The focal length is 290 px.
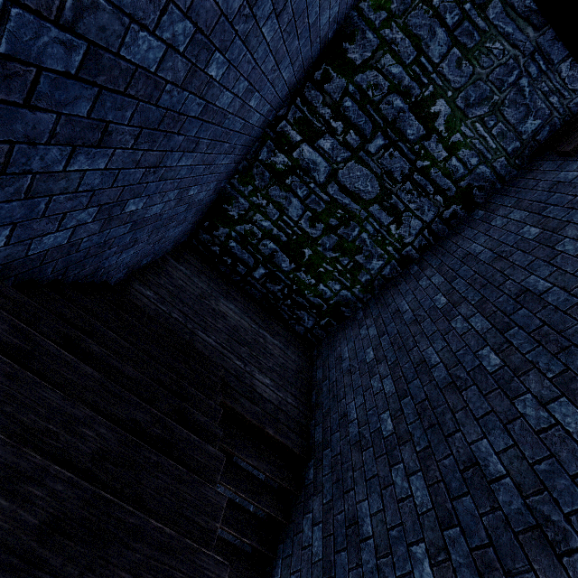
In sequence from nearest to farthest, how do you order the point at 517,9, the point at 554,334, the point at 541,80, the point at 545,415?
1. the point at 545,415
2. the point at 554,334
3. the point at 517,9
4. the point at 541,80

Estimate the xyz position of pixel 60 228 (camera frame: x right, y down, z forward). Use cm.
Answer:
(-172, -45, 217)

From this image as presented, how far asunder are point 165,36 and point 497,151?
5.80 metres

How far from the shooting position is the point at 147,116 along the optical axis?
210 centimetres

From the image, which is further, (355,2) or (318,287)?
(318,287)

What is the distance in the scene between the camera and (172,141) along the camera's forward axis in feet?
8.79

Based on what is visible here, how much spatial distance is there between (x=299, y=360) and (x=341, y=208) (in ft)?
11.1

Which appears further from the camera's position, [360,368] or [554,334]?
[360,368]

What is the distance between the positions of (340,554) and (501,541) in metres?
1.71

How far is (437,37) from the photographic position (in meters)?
4.68

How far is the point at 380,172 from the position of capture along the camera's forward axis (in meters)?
5.56

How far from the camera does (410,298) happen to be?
5.35 metres

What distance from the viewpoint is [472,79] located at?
4.84m

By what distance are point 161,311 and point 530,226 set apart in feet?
18.6

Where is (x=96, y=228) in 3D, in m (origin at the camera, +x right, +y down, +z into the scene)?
(-1.76, -0.55, 2.63)

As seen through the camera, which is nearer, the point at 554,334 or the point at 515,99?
the point at 554,334

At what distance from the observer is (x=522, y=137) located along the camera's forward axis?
5.11 metres

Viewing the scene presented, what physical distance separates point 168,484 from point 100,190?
2120mm

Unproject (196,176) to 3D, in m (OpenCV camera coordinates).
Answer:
(-1.28, -1.55, 3.98)

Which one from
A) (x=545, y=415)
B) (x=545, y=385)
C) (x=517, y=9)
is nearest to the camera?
(x=545, y=415)

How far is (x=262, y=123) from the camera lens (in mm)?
4922

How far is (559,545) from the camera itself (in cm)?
196

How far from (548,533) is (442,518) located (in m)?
0.81
